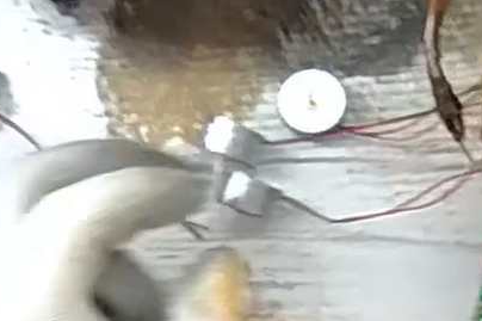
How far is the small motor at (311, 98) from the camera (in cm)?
31.2
